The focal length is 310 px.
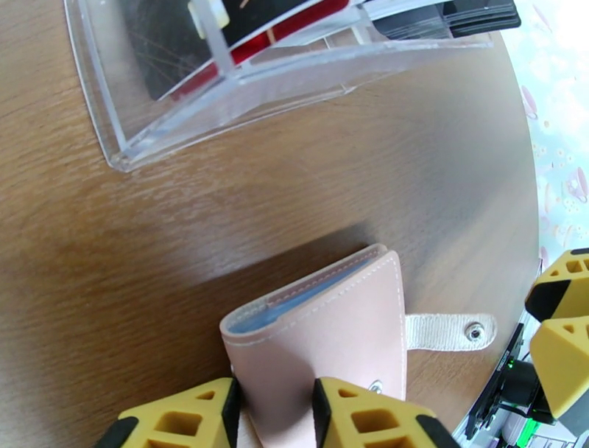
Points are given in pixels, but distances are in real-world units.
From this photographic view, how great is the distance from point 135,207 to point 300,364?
6.5cm

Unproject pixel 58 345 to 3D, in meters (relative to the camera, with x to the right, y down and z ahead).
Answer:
(-0.062, 0.032, 0.064)

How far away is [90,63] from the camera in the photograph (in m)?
0.06

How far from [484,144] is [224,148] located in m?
0.22

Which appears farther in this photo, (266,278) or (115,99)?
(266,278)

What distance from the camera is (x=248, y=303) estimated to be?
0.10m

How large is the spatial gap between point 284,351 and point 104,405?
5.9cm

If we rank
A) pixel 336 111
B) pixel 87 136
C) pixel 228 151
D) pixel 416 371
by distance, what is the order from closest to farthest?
pixel 87 136, pixel 228 151, pixel 336 111, pixel 416 371

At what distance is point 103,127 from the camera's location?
68 mm

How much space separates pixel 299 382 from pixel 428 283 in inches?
4.03

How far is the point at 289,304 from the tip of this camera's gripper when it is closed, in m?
0.03

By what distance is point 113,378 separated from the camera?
0.07 m

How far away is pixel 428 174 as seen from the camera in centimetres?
15.0

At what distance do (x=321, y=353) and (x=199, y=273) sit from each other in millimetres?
45

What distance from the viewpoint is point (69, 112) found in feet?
0.21

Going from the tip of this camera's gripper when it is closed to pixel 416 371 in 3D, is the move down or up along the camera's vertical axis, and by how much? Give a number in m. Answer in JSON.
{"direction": "down", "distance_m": 0.035}

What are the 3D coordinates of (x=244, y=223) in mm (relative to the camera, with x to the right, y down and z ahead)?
(-11, -2, 94)

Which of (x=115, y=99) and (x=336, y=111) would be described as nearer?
(x=115, y=99)

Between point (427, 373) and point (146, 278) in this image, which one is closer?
point (146, 278)

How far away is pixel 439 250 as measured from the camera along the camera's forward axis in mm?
159

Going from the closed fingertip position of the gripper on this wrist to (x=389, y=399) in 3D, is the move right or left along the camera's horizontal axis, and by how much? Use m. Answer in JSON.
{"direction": "right", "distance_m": 0.027}

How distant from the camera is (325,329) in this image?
0.09 metres

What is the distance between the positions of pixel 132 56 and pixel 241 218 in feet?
0.20

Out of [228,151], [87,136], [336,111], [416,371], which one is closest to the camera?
[87,136]

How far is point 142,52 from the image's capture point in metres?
0.07

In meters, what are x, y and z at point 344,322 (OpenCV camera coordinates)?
(0.020, 0.029, 0.096)

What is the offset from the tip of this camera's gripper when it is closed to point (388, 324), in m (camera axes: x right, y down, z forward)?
(0.039, -0.012, 0.021)
